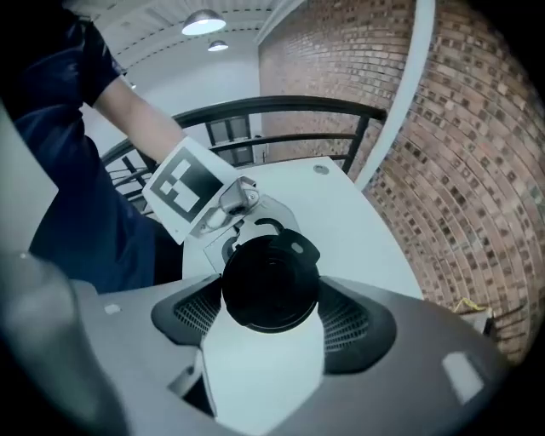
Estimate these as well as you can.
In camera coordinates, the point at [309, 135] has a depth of 679 mm.
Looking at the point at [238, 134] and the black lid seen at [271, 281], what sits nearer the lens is the black lid seen at [271, 281].
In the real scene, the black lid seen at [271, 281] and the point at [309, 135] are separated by 810 mm, point to point.
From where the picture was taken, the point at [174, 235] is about 108 mm away.
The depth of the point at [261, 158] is 4269 mm.
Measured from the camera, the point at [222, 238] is 145 mm away.
